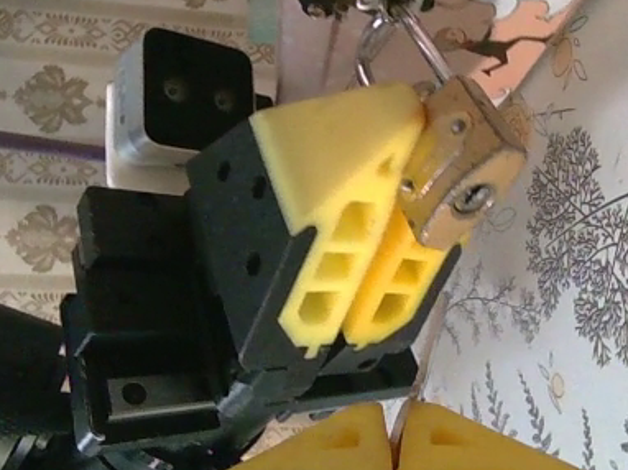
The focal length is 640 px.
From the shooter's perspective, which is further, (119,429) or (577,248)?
(577,248)

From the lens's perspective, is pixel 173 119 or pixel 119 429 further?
pixel 173 119

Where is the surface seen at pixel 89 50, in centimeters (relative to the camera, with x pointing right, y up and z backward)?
(-22.9, 19.0, -67.4)

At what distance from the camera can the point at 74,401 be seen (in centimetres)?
16.4

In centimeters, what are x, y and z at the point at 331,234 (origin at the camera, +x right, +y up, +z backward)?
(0.4, 0.0, -14.2)

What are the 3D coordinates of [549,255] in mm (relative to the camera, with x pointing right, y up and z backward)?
(75, -7, -199)

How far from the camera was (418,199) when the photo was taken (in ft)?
0.444

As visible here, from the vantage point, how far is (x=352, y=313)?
0.536ft

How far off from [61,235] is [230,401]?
1.882 feet

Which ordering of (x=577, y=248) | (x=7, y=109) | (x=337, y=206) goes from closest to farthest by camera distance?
(x=337, y=206) → (x=577, y=248) → (x=7, y=109)

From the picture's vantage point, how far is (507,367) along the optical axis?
230 mm

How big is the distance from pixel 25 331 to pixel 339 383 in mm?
113

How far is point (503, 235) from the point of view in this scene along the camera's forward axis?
0.236m

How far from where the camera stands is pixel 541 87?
0.678 ft

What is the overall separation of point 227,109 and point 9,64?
1.775 ft

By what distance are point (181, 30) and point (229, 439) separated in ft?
1.872

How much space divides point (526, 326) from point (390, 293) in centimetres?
7.1

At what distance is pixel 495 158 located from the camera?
123 millimetres

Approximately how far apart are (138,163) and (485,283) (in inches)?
5.43

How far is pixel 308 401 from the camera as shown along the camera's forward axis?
0.576ft

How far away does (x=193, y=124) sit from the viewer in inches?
8.33

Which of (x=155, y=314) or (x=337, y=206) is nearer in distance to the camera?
(x=337, y=206)

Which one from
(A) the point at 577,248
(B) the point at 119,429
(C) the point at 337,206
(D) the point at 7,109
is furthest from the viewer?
(D) the point at 7,109
